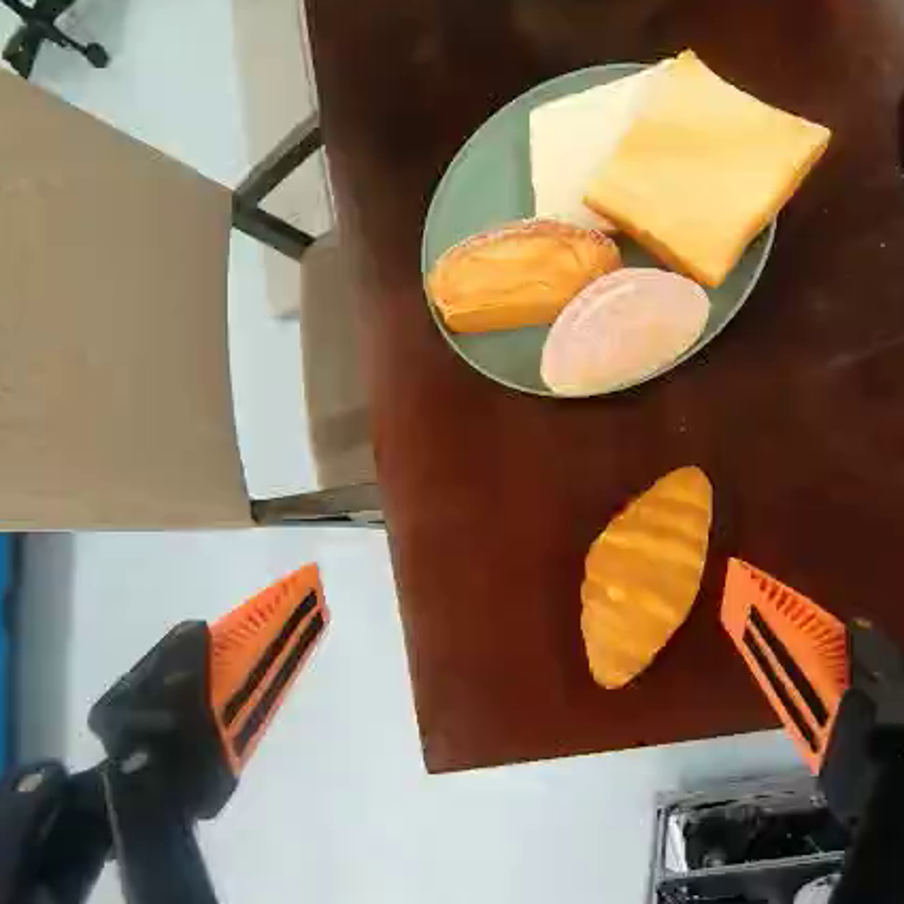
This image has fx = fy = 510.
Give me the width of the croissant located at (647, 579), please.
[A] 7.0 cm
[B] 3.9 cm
A
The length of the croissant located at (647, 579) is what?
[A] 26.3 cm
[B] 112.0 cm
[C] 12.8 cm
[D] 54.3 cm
C
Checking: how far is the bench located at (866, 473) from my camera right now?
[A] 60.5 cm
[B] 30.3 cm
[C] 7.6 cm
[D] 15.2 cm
B
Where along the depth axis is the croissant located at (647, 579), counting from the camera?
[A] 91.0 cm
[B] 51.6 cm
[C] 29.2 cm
C
